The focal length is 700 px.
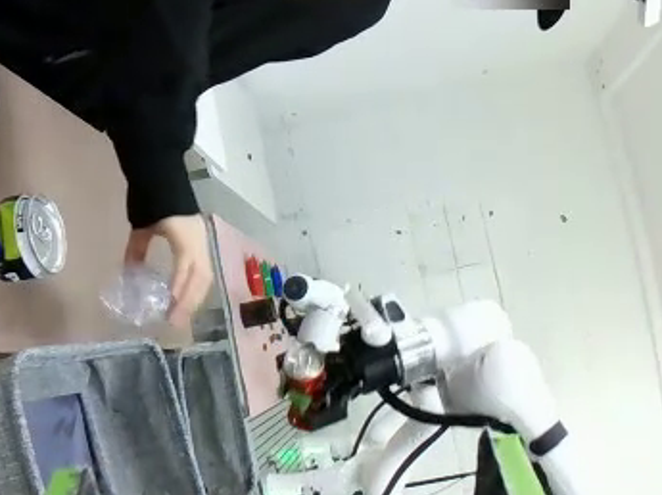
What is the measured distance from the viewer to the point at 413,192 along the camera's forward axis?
355.9 centimetres

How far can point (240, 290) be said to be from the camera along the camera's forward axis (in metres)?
2.13

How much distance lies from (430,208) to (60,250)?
3198 mm

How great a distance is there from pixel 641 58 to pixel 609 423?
1.86 metres

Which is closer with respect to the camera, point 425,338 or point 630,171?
point 425,338

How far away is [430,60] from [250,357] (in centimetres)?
199.3

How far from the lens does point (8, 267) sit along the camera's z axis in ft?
1.32

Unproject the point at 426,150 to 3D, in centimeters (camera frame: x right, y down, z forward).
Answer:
(50.2, -50.2, 358.0)

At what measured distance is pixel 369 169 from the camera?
3574 mm

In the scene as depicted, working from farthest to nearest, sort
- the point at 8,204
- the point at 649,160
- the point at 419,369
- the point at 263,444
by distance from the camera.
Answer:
the point at 649,160 > the point at 263,444 > the point at 419,369 > the point at 8,204

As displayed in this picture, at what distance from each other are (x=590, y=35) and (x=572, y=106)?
415mm

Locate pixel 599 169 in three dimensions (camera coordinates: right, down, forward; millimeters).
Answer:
(1449, -424, 3558)

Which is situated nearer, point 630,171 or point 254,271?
point 254,271

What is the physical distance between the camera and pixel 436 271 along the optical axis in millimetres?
3523

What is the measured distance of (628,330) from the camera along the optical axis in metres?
3.46

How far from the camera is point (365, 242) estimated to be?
3.54 metres

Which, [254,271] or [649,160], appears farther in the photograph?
[649,160]

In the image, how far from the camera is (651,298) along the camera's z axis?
3.47m

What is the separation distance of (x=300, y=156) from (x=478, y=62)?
1.06m

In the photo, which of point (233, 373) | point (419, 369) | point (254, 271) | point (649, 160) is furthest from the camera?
point (649, 160)

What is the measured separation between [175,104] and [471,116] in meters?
3.18

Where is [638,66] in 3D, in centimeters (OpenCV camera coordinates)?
(156.3, -91.8, 322.5)

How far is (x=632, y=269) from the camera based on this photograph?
11.442 ft
